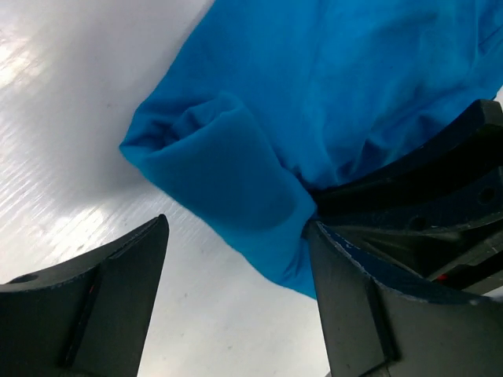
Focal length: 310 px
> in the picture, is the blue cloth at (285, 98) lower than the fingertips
No.
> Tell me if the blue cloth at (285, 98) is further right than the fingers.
Yes.
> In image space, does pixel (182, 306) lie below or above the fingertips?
Below.
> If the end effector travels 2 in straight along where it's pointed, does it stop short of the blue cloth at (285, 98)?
Yes.
